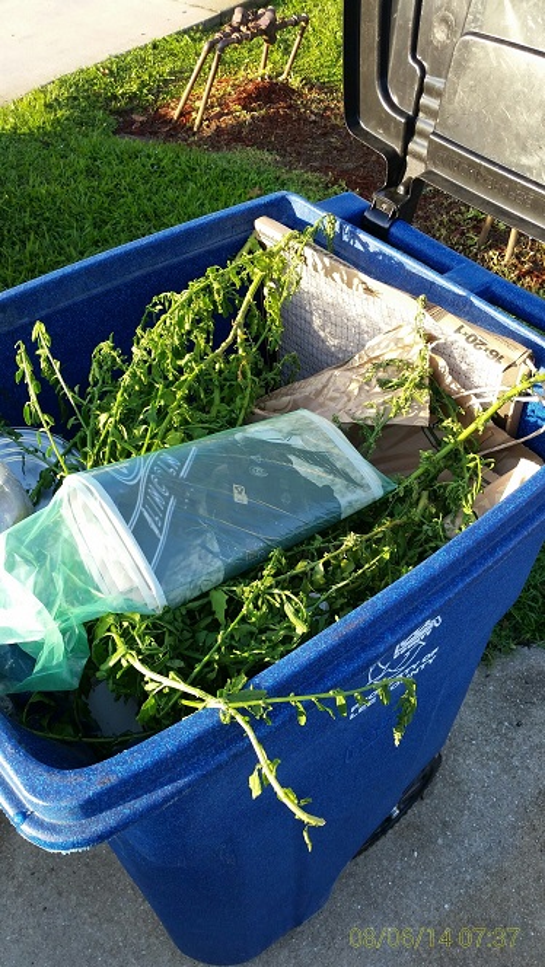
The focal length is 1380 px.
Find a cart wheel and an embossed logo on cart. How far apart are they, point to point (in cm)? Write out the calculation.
Cart wheel: pixel (404, 803), depth ≈ 225.7 cm
Embossed logo on cart: pixel (402, 661), depth ≈ 163.7 cm
Gap in the image plane ≈ 31.8 cm
Depth gap = 225.7 − 163.7 = 62.0 cm
Straight-line distance = √(gap in the image plane² + depth gap²) = √(31.8² + 62.0²) = 69.7 cm
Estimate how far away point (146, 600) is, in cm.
157.8
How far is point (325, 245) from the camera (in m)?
2.072
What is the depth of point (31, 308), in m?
1.896
